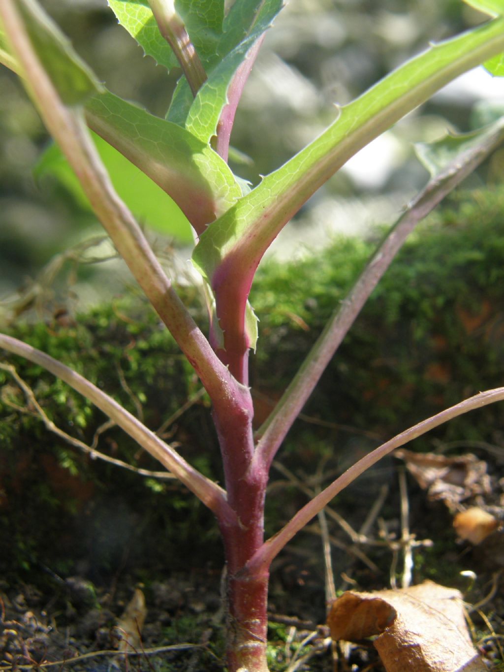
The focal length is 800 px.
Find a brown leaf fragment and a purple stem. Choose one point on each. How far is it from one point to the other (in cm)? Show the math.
Brown leaf fragment: at (447, 476), depth ≈ 20.9 cm
Purple stem: at (235, 99), depth ≈ 16.4 cm
Offset in the image plane ≈ 10.1 cm
Depth offset = 20.9 - 16.4 = 4.5 cm
Total distance = √(offset in the image plane² + depth offset²) = √(10.1² + 4.5²) = 11.1 cm
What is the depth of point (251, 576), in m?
0.156
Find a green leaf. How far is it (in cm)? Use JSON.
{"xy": [124, 186], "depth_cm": 23.9}
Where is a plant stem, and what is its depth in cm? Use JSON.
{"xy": [243, 541], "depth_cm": 15.8}
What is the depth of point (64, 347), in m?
0.208
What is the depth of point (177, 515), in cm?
20.0
